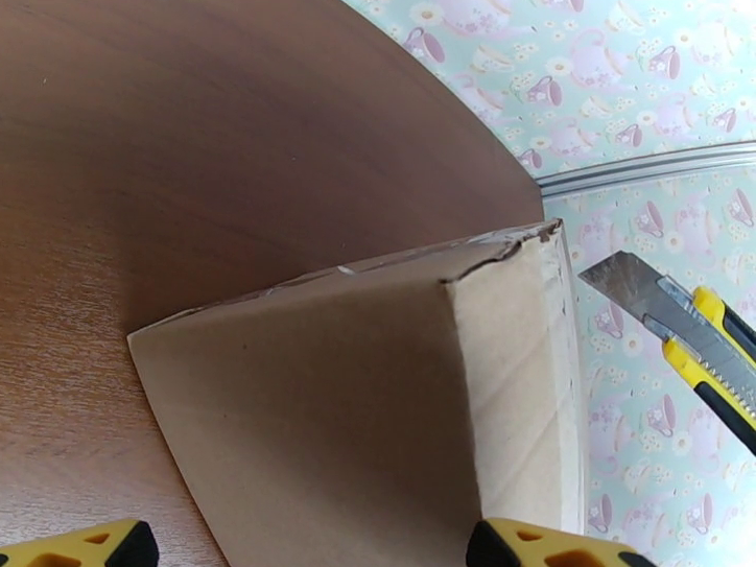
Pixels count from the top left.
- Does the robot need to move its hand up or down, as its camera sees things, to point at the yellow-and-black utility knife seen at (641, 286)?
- Up
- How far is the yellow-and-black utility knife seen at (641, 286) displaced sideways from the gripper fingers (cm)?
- 10.0 centimetres right
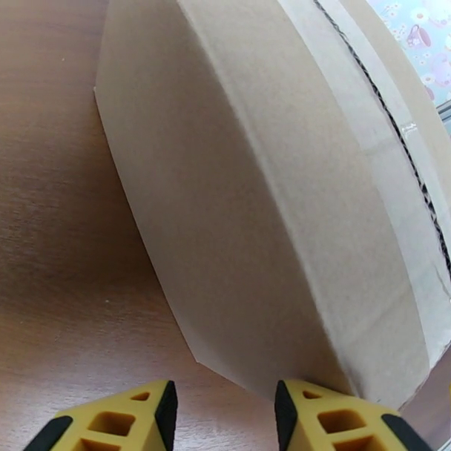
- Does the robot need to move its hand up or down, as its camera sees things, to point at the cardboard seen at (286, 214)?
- Up
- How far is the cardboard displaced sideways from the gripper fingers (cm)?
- 1.1 centimetres right
